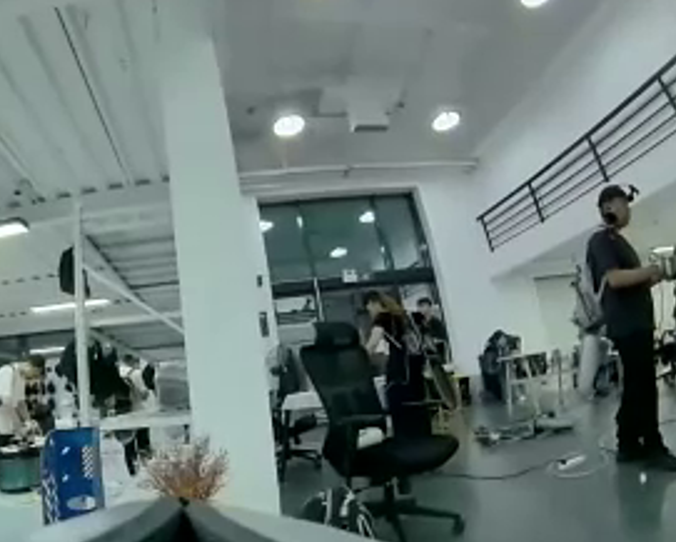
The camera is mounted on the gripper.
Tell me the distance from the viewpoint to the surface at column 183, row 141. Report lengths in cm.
136.7
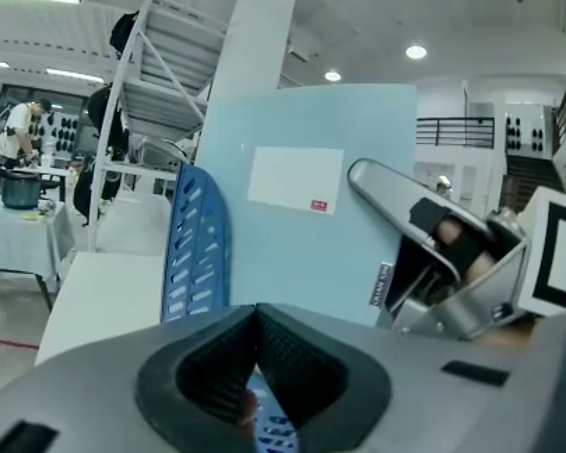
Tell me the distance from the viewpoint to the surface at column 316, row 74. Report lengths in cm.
634.7
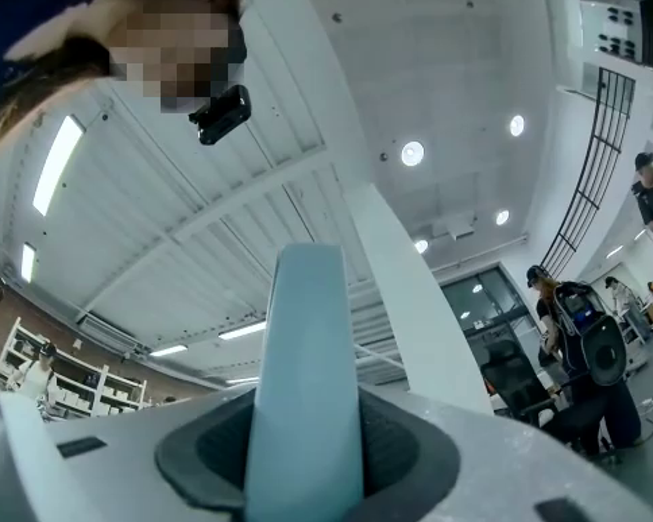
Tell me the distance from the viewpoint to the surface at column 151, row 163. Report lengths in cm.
137.5
